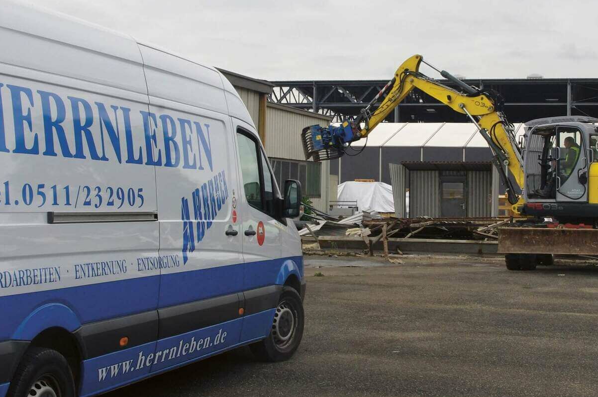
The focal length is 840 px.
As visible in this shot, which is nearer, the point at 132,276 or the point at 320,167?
the point at 132,276

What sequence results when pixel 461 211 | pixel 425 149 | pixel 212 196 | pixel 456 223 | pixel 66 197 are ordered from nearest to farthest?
1. pixel 66 197
2. pixel 212 196
3. pixel 456 223
4. pixel 461 211
5. pixel 425 149

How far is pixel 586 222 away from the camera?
1783cm

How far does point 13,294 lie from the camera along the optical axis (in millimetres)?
4709

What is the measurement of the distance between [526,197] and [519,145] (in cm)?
194

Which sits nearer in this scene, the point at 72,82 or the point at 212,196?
the point at 72,82

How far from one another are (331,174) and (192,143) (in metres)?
28.5

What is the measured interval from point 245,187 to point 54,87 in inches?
99.8

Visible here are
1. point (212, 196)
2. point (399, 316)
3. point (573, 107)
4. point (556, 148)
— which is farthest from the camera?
point (573, 107)

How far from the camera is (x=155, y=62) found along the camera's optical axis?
629 centimetres

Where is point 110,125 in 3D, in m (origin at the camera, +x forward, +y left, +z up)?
(5.59, 1.24, 0.49)

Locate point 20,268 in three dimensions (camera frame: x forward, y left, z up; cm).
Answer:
(476, 154, -39)

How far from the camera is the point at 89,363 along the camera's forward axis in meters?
5.38

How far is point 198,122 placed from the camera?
6.72 m

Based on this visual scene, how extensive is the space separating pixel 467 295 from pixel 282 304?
5630 mm

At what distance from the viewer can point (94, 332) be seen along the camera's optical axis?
5378mm

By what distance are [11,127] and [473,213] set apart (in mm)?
24124

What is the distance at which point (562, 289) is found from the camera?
13882 millimetres

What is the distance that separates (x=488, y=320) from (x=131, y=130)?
619 centimetres

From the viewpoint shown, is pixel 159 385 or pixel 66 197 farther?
pixel 159 385

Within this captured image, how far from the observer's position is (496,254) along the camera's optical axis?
21373mm

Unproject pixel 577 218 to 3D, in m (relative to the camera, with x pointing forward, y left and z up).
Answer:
(17.69, -6.01, -0.44)

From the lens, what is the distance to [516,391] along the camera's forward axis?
22.5ft
